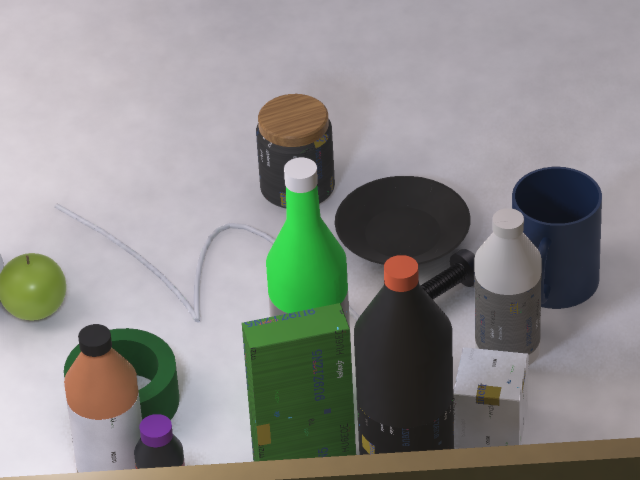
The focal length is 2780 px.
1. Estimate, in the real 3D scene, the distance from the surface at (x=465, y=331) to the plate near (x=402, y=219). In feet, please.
Somewhere around 0.6 ft.
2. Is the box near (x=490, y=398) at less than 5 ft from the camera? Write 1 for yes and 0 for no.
0
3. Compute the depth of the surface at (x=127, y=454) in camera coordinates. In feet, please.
Roughly 8.6 ft.
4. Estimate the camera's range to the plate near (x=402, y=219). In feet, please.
About 9.6 ft.
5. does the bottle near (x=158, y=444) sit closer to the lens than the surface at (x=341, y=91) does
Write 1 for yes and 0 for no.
1
